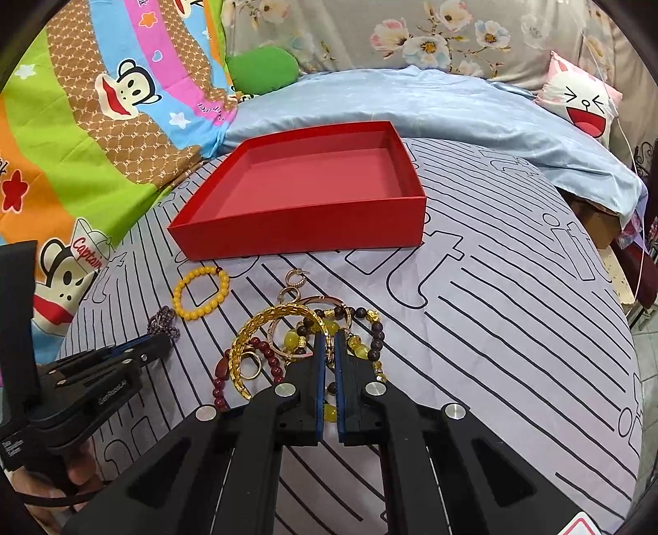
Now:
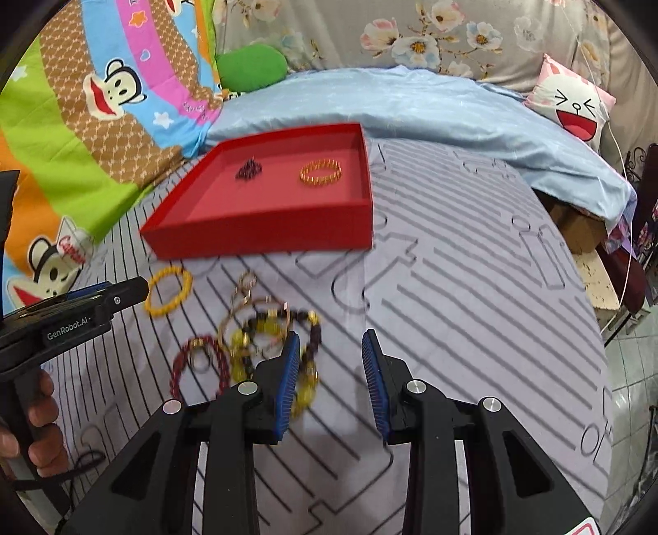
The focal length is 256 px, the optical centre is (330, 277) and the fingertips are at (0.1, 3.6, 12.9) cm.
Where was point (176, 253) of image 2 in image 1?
[208, 252]
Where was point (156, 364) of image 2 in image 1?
[193, 370]
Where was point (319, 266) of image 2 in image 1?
[370, 263]
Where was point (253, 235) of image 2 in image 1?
[295, 232]
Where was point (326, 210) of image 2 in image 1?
[373, 204]
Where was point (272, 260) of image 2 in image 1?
[318, 258]
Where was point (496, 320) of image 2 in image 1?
[542, 311]
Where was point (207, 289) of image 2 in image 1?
[248, 289]
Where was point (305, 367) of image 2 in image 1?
[372, 366]
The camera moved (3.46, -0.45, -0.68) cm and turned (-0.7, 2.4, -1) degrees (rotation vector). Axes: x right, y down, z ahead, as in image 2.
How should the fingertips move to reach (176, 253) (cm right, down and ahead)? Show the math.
Same point in image 1: (208, 252)
Lens distortion: too large to triangulate
Estimated depth ≈ 23.7 cm
Right of the camera ≈ -16.5 cm
Down from the camera ≈ -2.5 cm
From the fingertips = (right, down, depth) − fingertips = (-16.5, -2.5, 23.7) − (0.1, 3.6, 12.9) = (-16.6, -6.1, 10.8) cm
Between the fingers? no
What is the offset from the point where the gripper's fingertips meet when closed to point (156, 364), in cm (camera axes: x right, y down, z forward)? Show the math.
Same point in image 1: (193, 370)
Lens distortion: too large to triangulate
Estimated depth ≈ 17.3 cm
Right of the camera ≈ -14.9 cm
Down from the camera ≈ 7.5 cm
From the fingertips = (right, down, depth) − fingertips = (-14.9, 7.5, 17.3) − (0.1, 3.6, 12.9) = (-15.0, 3.9, 4.4) cm
Between the fingers? no
